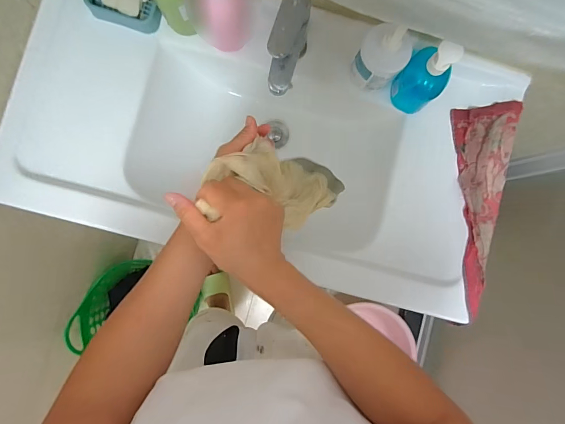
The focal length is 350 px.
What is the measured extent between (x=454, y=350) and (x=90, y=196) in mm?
1214

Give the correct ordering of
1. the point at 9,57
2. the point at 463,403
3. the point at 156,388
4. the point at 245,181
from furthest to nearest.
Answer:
the point at 463,403
the point at 9,57
the point at 245,181
the point at 156,388

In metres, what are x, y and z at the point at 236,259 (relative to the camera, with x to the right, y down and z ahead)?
(-0.046, 0.048, 0.358)

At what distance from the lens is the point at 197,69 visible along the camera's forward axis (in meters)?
0.744

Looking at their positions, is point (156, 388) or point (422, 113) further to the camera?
point (422, 113)

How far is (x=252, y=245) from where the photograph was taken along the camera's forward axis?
13.91 inches

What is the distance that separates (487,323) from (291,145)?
86.7 centimetres

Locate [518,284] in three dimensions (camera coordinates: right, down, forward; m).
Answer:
(0.696, 0.212, 1.007)

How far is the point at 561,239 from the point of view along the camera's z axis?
0.887 m

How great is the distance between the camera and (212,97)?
793 mm

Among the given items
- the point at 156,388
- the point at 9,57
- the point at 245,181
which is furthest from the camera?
the point at 9,57

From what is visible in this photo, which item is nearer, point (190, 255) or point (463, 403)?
point (190, 255)

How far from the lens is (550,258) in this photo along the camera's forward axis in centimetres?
91.9

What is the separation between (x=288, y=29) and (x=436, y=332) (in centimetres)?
119.2

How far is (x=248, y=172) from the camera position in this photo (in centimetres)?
39.0

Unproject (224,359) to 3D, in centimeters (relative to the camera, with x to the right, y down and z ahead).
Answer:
(-6.2, 16.0, 38.4)

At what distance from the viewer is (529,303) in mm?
969

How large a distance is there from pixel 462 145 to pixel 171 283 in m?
0.567

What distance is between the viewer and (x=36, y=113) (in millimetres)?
614

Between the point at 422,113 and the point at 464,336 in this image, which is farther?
the point at 464,336

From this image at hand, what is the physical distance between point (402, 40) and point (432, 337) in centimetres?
113.4

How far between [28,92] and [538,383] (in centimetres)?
135.2

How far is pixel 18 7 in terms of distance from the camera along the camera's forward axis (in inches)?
22.58
